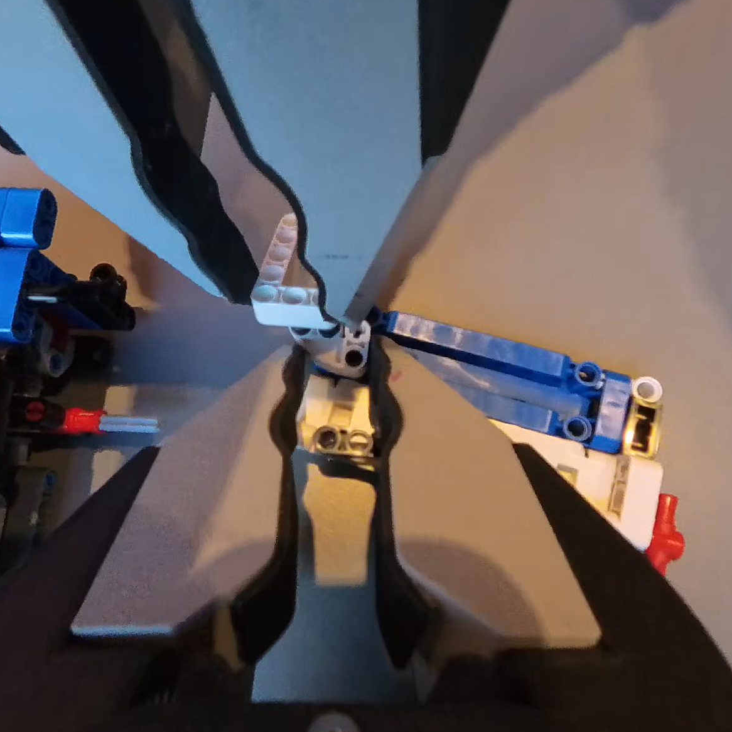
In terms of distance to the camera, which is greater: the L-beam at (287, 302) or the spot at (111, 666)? The L-beam at (287, 302)
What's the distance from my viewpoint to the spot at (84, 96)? Approx. 7.3 centimetres
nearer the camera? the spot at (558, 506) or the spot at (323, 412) The spot at (558, 506)
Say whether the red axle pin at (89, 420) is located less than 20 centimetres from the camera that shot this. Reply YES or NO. YES
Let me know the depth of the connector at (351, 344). Approx. 14.3 centimetres
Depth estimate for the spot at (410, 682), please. Approx. 13.1 centimetres
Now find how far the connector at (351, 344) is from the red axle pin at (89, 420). Approx. 7.4 centimetres
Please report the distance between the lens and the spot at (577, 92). Approx. 18.9 centimetres
